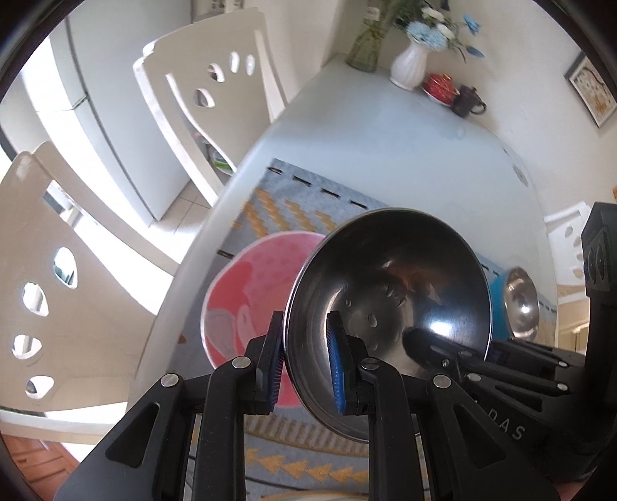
Q: The point at (415, 96) and the point at (341, 126): distance, in cm? Answer in JSON.
A: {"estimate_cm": 34.8}
Q: Depth of the point at (160, 184) minus depth of the point at (178, 294), in cm? Answer in JSON.
A: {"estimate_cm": 58.0}
Q: Depth reading at the point at (467, 202), in cm? Answer in JSON.
A: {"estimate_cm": 36.3}
Q: From this vantage point, how far off is the point at (325, 204), in cm? Answer in JSON.
A: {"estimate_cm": 29.3}
